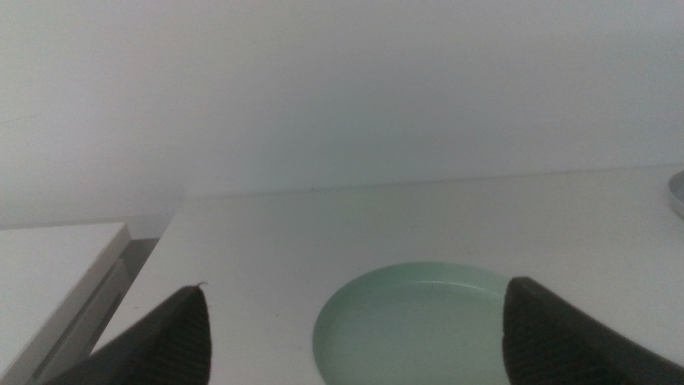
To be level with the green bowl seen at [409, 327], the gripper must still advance 229 mm.
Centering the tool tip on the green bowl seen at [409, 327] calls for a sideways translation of 52 mm right.
